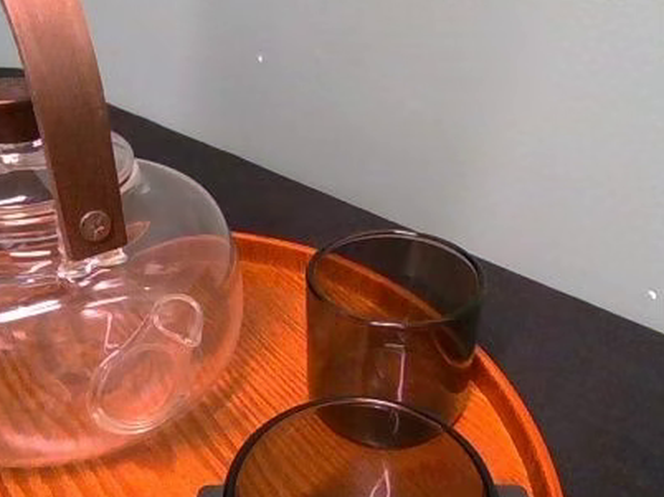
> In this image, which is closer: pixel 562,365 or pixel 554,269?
pixel 562,365
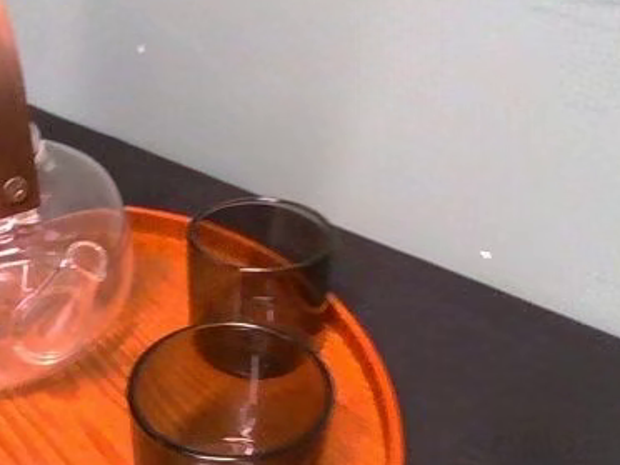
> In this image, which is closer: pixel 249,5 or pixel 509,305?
pixel 509,305
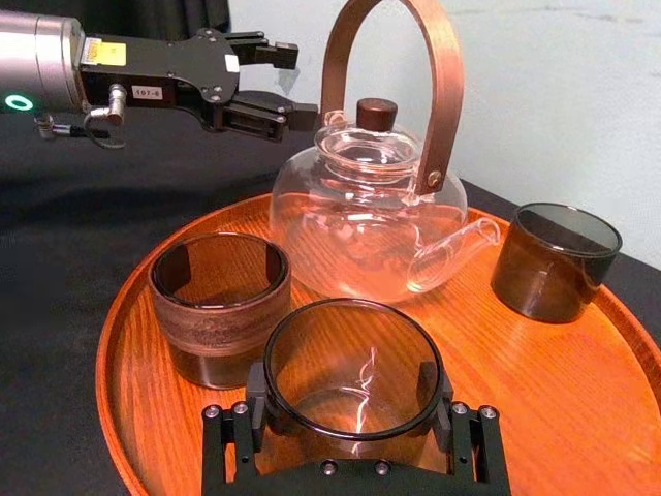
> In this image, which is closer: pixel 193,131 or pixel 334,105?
pixel 334,105
